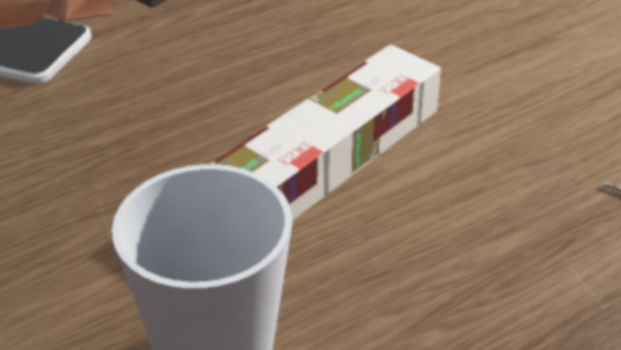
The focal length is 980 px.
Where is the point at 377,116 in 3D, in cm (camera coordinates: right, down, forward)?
(4.2, -3.6, 61.2)

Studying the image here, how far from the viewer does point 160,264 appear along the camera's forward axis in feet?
1.618

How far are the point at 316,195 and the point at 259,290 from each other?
0.546 ft

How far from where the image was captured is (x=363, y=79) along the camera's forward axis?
25.10 inches

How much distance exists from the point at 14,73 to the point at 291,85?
197 mm

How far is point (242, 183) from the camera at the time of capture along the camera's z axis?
47.9cm

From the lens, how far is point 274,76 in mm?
705

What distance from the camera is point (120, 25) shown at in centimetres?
75.8

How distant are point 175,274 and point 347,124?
0.156 m

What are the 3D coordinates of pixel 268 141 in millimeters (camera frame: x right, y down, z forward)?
(-25, -20, 588)

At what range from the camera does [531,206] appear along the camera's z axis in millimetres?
599

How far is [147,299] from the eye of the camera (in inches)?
17.25

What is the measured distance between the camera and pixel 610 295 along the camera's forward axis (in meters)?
0.544

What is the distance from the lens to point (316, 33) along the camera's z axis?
75.0 cm

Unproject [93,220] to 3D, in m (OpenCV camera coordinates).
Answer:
(-0.129, 0.027, 0.590)
